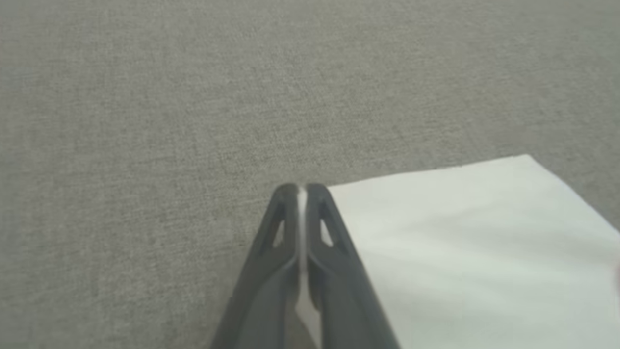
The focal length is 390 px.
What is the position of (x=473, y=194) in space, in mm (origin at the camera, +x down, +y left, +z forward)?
(8, -65, 156)

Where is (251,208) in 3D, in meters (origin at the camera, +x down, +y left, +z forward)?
(0.012, 0.020, 0.140)

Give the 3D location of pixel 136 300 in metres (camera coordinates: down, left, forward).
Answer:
(0.037, 0.051, 0.116)

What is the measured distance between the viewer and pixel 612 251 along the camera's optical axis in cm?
14.9

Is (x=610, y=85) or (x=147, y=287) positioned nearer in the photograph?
(x=147, y=287)

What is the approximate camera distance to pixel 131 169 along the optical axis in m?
0.14

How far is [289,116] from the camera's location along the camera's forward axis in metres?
0.17

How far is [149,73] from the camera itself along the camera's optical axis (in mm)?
174

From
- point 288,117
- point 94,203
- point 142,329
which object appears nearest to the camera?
point 142,329

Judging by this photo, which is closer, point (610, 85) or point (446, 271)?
point (446, 271)

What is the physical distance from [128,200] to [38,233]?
0.03 metres

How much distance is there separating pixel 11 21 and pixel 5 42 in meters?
0.02

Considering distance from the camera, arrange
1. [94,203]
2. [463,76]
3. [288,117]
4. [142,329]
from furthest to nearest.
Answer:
[463,76], [288,117], [94,203], [142,329]

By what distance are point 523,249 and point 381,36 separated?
0.14 m

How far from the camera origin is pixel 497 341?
0.402ft

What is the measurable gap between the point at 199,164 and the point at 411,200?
3.18 inches

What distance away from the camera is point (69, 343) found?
0.351 feet

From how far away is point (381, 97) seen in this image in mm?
186

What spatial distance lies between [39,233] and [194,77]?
0.09 meters

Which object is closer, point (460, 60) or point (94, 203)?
point (94, 203)

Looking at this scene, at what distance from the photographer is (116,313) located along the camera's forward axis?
11.3 centimetres

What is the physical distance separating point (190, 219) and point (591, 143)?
0.626ft

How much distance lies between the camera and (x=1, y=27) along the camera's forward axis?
0.18 m
